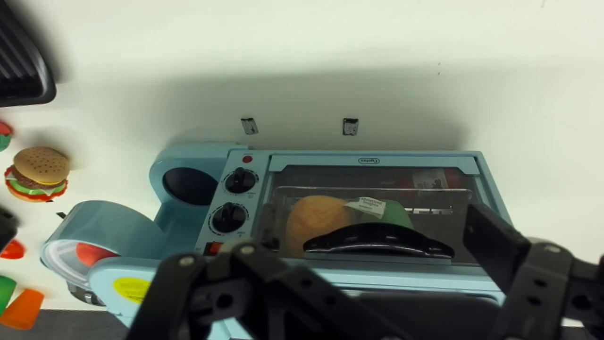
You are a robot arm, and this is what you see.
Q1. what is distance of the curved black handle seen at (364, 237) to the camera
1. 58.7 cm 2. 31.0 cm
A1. 2.

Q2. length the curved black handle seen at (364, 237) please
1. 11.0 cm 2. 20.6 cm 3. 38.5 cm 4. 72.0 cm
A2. 1.

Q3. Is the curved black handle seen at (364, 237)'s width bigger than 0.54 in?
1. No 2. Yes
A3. 2.

